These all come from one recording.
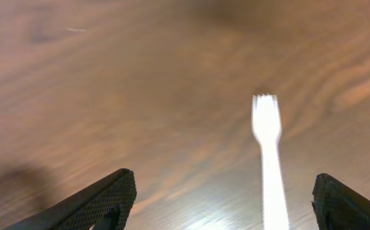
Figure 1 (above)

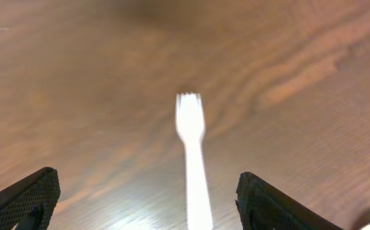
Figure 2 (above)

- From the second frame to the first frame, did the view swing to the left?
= yes
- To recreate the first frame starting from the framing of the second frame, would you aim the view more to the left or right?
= left
